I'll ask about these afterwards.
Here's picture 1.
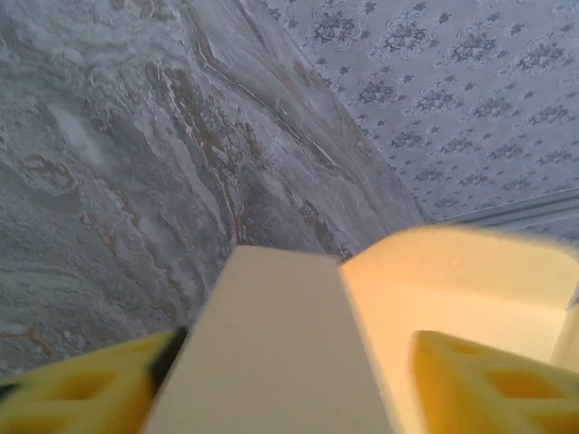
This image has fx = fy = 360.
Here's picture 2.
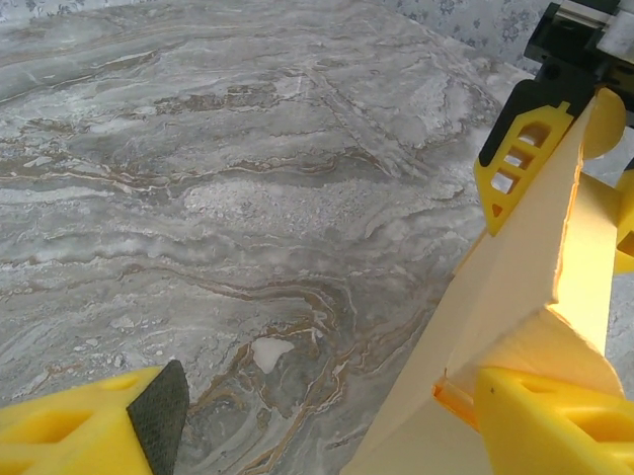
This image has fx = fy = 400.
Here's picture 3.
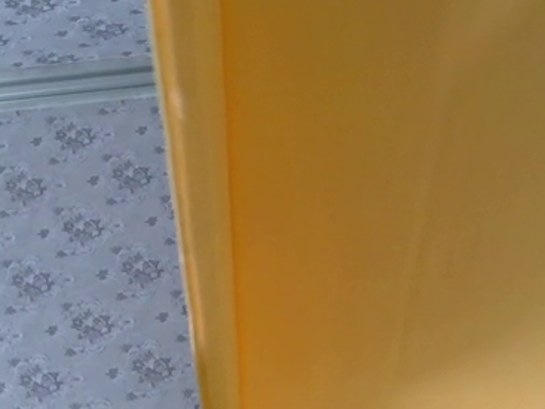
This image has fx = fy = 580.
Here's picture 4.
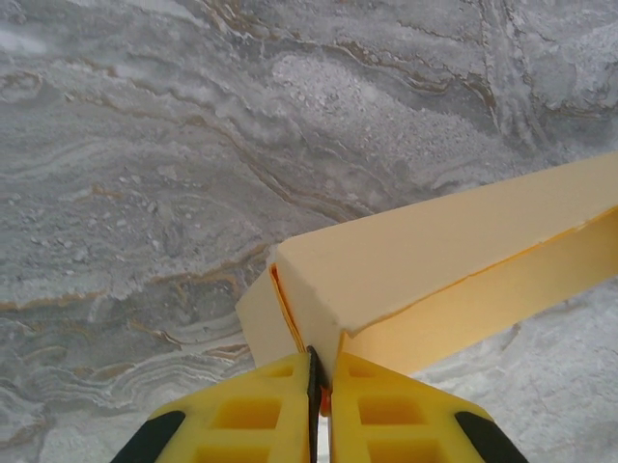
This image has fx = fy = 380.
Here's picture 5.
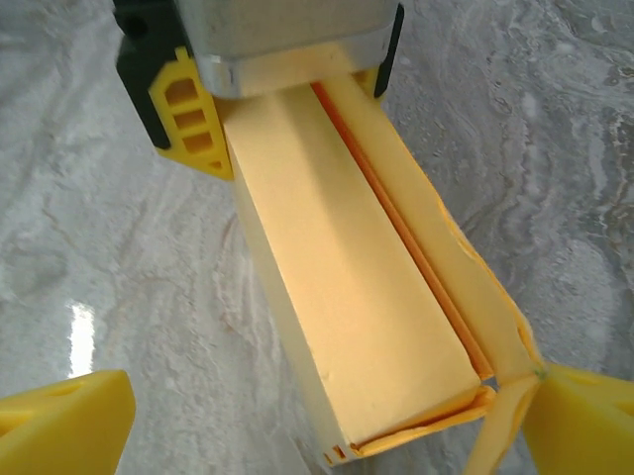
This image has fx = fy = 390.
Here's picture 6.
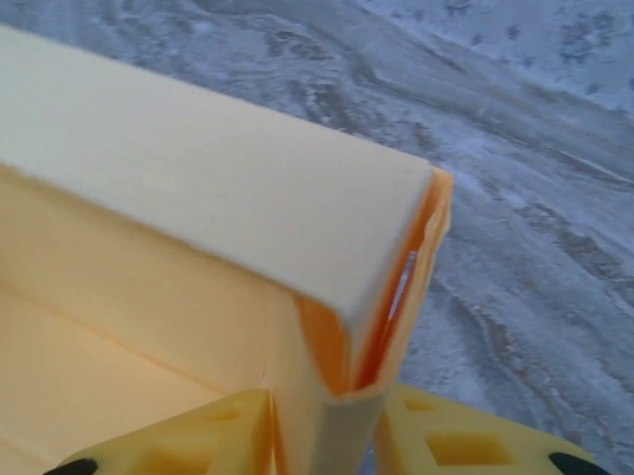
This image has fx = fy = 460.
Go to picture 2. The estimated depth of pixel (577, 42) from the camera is 15.4 cm.
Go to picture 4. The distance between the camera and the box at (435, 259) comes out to 9.0 cm.
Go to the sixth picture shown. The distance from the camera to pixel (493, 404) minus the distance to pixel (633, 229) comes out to -10.0 cm.
